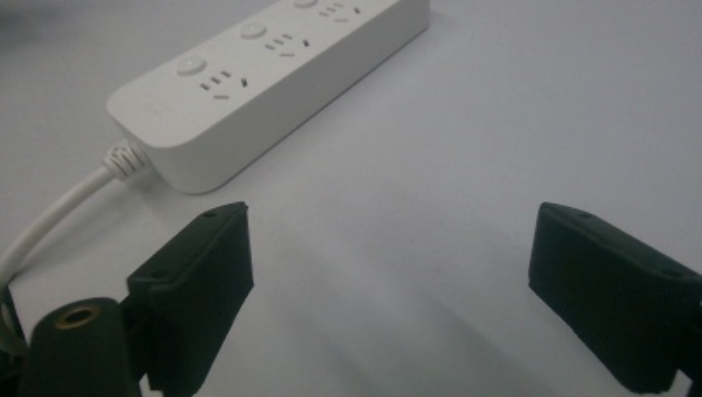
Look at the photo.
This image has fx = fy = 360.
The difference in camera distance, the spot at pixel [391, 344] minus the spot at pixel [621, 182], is -34 mm.
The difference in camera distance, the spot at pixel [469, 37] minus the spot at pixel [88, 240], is 79 mm.
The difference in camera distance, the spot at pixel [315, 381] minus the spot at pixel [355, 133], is -74 mm.
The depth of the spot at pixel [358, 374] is 117 mm.
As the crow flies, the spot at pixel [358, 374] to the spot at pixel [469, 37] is 221 mm.
